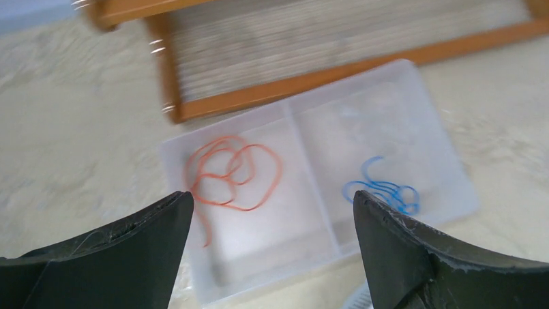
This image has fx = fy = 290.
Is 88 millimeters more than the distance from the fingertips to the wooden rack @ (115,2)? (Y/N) N.
